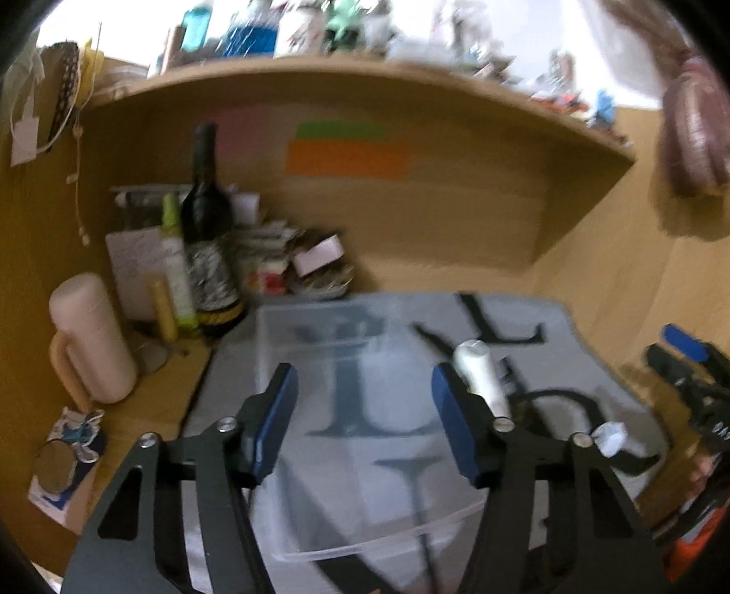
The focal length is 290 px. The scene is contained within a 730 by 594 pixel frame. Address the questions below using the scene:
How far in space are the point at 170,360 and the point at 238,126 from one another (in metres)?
0.381

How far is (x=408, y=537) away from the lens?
0.171m

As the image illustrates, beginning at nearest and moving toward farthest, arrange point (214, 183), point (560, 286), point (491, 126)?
1. point (214, 183)
2. point (491, 126)
3. point (560, 286)

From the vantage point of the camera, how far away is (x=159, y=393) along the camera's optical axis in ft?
0.901

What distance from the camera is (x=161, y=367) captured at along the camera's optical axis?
1.022 feet

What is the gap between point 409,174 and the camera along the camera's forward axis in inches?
18.15

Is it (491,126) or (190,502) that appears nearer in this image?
(190,502)

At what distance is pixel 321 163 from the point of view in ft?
1.429

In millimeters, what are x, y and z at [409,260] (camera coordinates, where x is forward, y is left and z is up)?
(543, -86, 70)

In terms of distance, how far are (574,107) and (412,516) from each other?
1.603ft

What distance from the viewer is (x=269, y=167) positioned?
425mm

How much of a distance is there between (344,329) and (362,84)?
0.299 metres

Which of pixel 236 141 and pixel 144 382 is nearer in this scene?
pixel 144 382

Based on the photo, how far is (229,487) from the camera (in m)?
0.051

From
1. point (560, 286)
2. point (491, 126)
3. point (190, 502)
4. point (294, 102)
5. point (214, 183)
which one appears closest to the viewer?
point (190, 502)

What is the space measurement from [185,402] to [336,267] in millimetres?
313

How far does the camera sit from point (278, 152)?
1.360 feet

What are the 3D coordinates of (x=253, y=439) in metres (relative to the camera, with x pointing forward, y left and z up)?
(0.069, 0.032, -0.040)

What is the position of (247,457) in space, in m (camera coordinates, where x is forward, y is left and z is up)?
(0.064, 0.032, -0.044)

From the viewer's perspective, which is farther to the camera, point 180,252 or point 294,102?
point 294,102

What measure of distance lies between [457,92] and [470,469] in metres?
0.325

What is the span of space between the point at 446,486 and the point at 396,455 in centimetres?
5.9

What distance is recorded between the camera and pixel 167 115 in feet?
1.077
